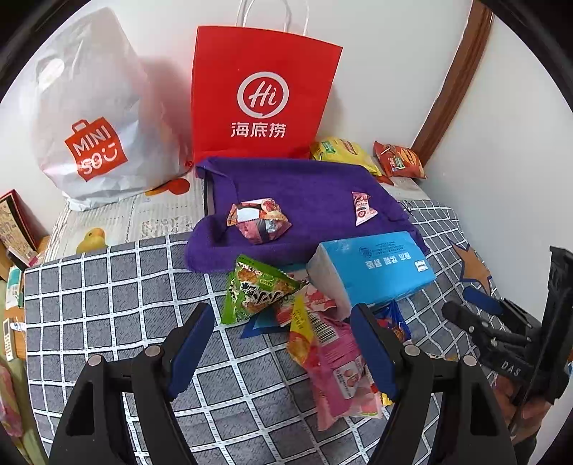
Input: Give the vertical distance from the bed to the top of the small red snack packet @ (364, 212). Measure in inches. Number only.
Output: 1.7
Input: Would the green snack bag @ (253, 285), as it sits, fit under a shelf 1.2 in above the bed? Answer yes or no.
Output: no
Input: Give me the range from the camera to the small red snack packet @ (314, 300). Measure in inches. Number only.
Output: 8.8
